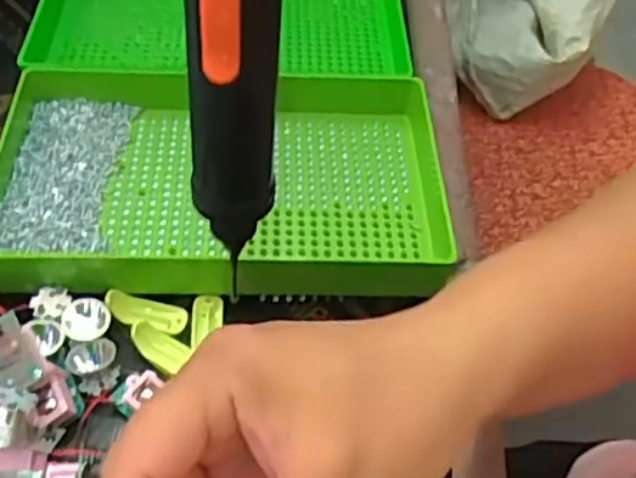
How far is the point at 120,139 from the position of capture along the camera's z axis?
456 millimetres

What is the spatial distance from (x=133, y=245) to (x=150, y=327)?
5.7cm

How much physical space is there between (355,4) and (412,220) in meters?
0.22

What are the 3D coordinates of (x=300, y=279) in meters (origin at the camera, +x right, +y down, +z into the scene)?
(-0.009, 0.021, 0.382)

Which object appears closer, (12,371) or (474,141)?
(12,371)

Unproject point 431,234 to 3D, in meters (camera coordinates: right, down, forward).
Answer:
(0.064, -0.003, 0.426)

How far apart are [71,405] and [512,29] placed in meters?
0.72

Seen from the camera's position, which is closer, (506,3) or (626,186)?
(626,186)

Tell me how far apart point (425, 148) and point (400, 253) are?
8.2 cm

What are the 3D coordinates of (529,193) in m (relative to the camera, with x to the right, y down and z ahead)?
(0.237, -0.050, 0.845)

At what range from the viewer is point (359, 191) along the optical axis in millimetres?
444

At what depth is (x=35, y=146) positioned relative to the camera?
1.445 feet

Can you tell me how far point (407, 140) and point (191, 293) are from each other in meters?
0.17

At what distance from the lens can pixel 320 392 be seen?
223 millimetres

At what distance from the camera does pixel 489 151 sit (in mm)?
881

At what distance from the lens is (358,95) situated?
47.6cm

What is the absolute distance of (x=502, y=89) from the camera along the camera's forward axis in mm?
901

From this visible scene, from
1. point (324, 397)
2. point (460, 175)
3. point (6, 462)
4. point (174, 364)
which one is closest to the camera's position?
point (324, 397)

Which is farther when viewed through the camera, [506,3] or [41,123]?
[506,3]

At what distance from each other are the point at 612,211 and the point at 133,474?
218 mm

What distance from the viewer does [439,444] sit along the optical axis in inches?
9.02

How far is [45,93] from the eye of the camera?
0.46 metres

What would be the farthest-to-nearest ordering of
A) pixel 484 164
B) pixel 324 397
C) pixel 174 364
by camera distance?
pixel 484 164 > pixel 174 364 > pixel 324 397
